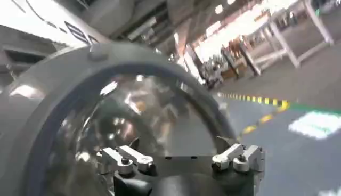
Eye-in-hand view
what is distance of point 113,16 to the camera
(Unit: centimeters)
Approximately 477.2 centimeters
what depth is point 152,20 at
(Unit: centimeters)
Approximately 612.6 centimeters
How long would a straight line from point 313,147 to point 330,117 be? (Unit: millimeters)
Approximately 305 millimeters
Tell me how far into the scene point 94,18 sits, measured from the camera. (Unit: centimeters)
Approximately 441.2 centimeters
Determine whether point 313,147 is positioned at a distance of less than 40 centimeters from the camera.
No
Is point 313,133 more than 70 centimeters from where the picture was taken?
Yes
